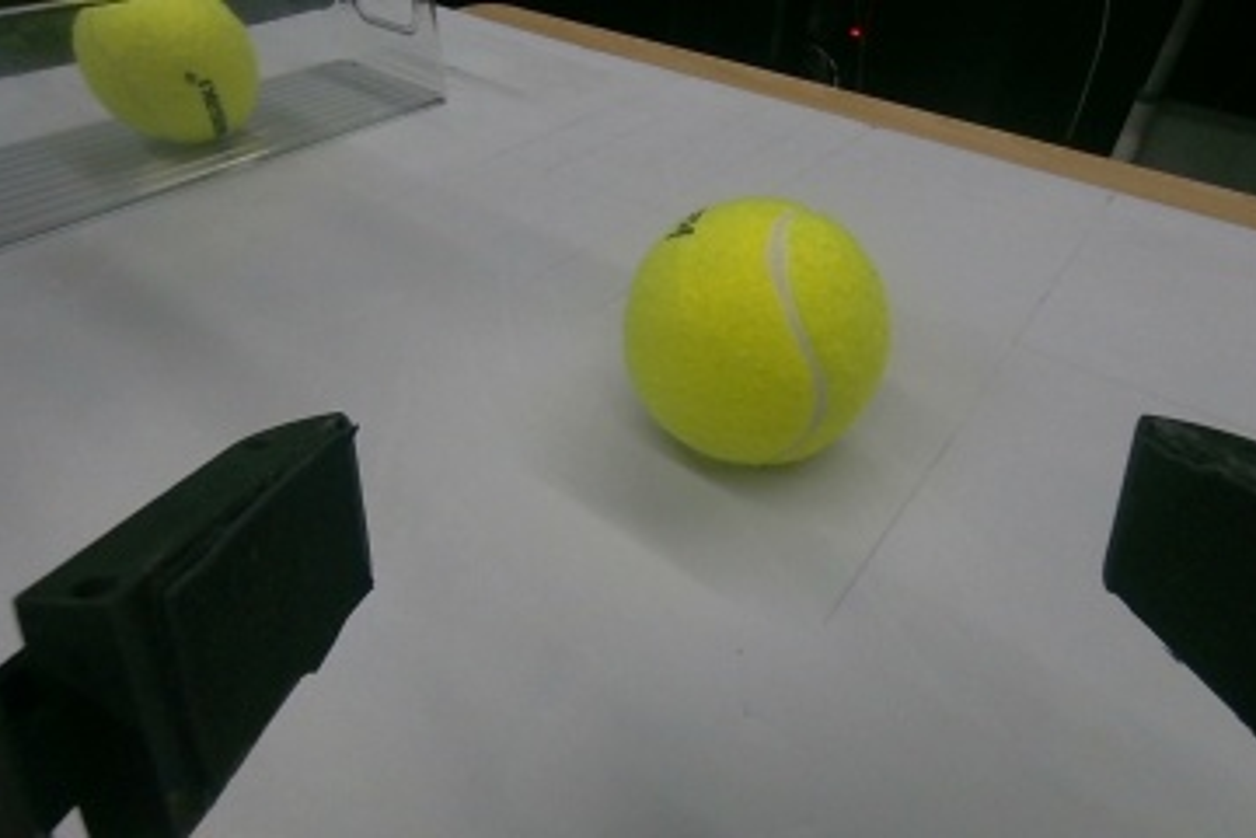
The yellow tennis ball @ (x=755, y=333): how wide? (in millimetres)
approximately 62 mm

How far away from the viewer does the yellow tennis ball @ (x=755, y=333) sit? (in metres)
approximately 0.161 m

